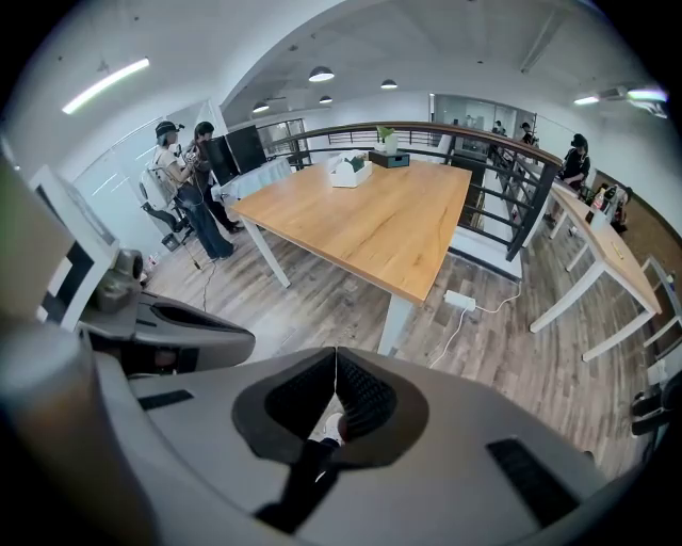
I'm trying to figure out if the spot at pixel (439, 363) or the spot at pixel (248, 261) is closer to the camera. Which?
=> The spot at pixel (439, 363) is nearer.
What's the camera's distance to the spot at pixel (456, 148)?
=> Close to 3.87 m.
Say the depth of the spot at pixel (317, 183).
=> The camera is 0.72 m from the spot at pixel (317, 183).
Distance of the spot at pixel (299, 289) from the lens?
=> Around 1.25 m.
